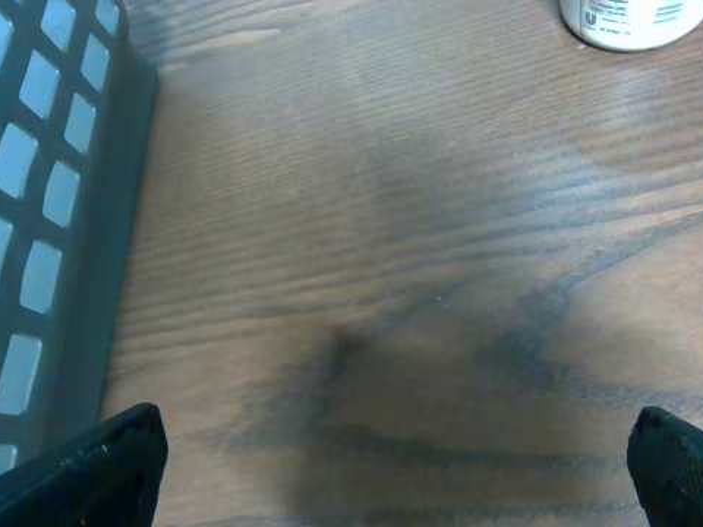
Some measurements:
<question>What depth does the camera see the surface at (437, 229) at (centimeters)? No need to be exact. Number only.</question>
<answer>20</answer>
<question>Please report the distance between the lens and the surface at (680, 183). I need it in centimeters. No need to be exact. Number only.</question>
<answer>18</answer>
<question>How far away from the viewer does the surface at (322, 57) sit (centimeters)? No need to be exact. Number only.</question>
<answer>26</answer>
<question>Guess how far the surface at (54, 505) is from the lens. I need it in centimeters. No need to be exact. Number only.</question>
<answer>7</answer>
